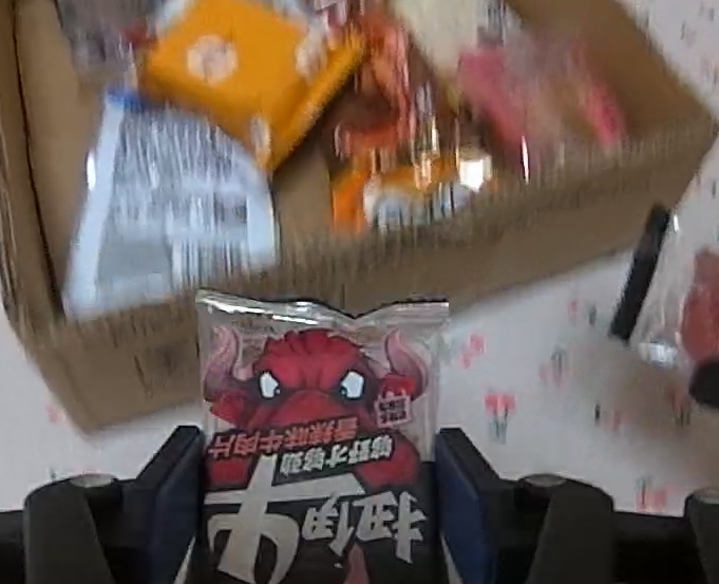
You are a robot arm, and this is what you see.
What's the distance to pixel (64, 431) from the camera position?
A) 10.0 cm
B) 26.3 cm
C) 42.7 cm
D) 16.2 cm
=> B)
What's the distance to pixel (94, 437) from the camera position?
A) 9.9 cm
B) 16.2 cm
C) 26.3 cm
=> C)
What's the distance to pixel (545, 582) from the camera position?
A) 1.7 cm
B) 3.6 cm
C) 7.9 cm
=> C)
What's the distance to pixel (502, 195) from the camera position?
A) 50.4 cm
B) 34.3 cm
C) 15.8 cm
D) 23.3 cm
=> D)
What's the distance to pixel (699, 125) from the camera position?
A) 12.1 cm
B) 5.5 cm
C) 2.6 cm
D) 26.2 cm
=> D)
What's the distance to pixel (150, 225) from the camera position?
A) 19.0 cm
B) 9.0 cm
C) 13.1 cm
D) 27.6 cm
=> D)
